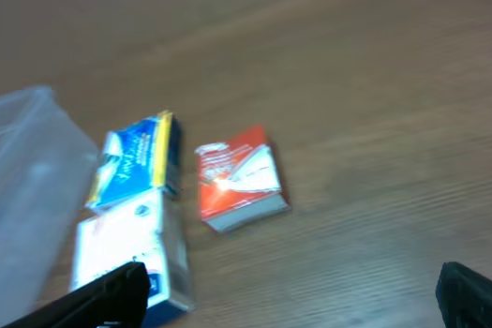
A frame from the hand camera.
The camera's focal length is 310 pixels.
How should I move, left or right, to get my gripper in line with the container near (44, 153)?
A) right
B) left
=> B
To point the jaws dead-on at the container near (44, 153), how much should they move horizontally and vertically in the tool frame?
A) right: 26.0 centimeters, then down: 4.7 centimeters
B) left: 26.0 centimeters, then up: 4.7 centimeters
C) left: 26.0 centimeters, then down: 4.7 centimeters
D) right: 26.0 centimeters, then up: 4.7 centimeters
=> C
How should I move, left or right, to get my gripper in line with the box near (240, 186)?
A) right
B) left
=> B
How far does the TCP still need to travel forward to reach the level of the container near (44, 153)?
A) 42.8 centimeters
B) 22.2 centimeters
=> B
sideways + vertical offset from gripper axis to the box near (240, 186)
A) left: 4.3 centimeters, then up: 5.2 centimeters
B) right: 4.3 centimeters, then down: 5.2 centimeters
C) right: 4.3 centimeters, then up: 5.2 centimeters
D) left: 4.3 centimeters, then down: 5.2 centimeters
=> D
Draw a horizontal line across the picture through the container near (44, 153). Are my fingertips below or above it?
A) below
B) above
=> A
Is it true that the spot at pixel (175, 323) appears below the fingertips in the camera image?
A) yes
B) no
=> A
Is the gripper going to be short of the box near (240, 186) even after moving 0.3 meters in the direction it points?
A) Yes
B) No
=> B
